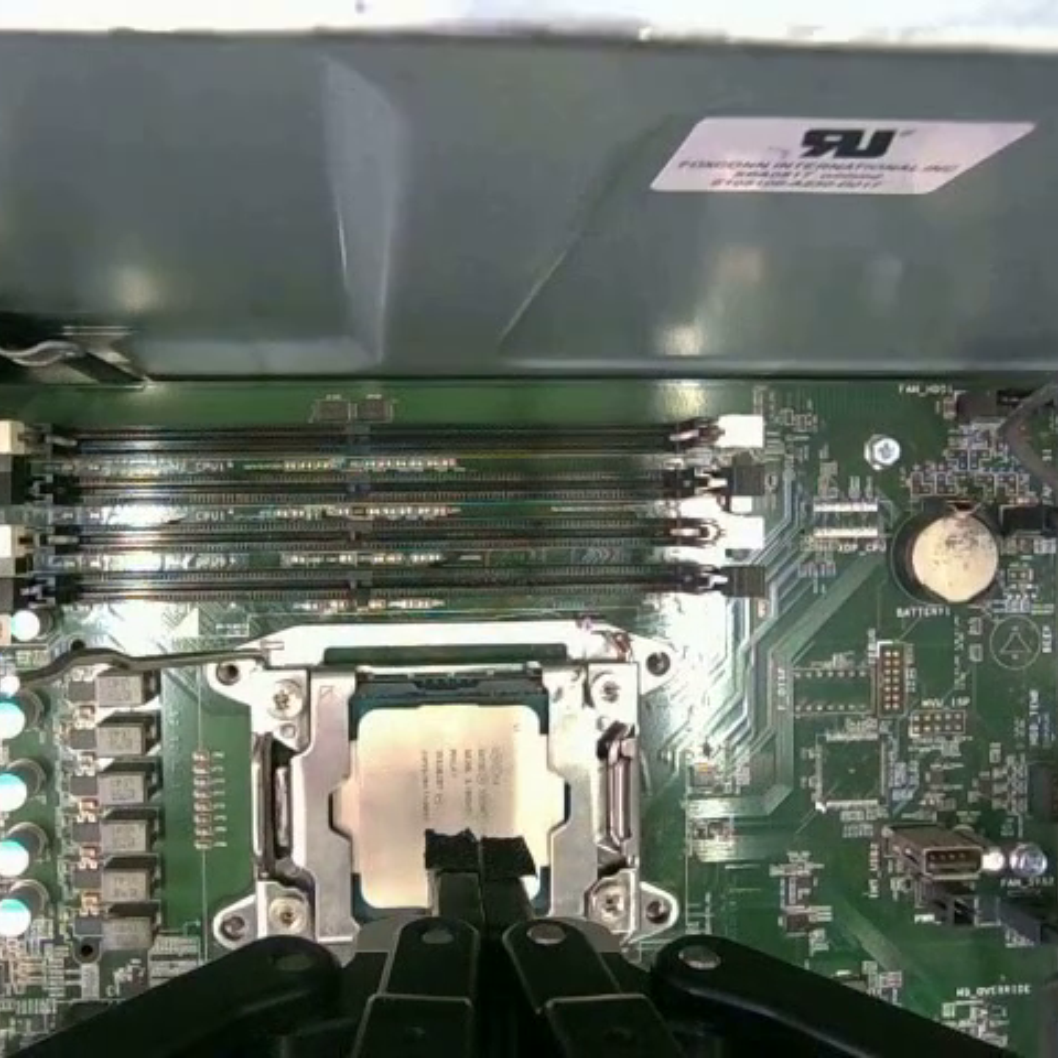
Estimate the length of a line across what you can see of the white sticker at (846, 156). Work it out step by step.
Real size ~ 3.1 cm
Edges: (676, 154), (988, 158)
Size in the image = sqrt((988 - 676)**2 + (158 - 154)**2) = 312 px
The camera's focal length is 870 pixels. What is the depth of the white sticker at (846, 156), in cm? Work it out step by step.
Distance from the camera = focal length * real size / size in the image = 870 * 3.1 / 312 = 8.6 cm
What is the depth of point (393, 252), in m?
0.12
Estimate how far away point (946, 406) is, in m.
0.20
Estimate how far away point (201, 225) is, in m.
0.11
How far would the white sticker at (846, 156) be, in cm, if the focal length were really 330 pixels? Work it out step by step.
Distance from the camera = focal length * real size / size in the image = 330 * 3.1 / 312 = 3.3 cm
